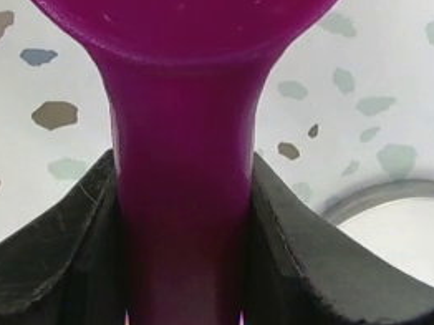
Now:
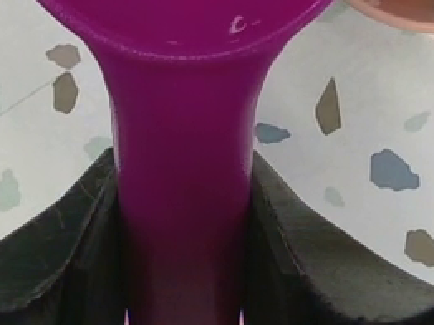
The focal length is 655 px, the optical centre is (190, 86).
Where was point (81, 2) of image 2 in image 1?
moved
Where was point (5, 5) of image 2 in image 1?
out of view
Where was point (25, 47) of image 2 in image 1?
out of view
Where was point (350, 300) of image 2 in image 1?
on the gripper
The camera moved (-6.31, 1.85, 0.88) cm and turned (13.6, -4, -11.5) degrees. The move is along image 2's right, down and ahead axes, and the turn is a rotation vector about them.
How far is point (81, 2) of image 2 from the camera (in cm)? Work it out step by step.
Match in image 1: it moved, so can't triangulate
Depth ≈ 8.8 cm
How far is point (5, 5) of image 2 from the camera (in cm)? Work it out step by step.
Match in image 1: out of view, so can't triangulate
Depth ≈ 20.2 cm
